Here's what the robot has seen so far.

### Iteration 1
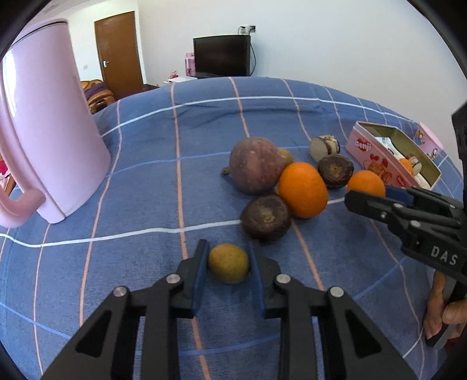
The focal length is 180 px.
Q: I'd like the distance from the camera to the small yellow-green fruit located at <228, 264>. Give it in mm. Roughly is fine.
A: 100
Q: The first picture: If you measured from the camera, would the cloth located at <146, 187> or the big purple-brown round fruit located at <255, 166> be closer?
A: big purple-brown round fruit

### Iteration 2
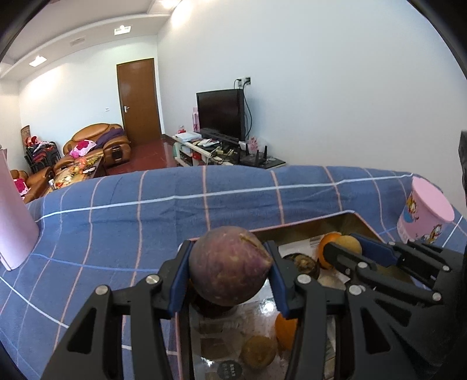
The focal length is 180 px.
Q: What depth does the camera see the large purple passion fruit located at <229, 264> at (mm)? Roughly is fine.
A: 83
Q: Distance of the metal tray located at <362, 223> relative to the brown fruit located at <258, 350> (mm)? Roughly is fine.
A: 168
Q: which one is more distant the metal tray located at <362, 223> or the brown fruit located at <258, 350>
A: metal tray
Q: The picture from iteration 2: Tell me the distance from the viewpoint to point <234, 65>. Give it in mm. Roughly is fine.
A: 1316
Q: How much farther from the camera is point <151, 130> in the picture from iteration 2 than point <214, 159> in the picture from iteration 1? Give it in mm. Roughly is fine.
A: 3550

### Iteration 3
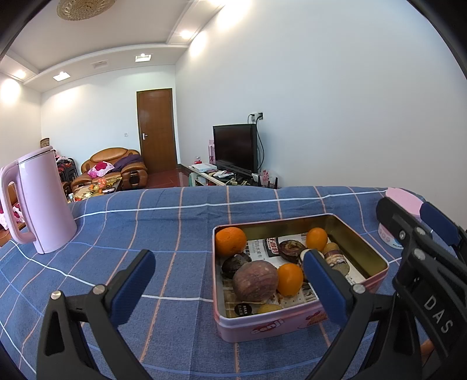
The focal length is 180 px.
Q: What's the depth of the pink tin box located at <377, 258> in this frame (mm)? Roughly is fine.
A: 156
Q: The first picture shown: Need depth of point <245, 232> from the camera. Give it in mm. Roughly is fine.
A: 129
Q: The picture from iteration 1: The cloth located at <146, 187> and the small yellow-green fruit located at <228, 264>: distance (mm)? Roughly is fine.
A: 115
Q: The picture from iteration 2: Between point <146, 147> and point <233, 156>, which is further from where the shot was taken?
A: point <146, 147>
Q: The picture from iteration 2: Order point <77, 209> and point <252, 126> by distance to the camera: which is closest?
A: point <77, 209>
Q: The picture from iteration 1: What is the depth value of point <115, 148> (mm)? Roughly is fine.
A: 214
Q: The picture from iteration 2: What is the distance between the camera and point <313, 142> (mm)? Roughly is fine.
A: 1019
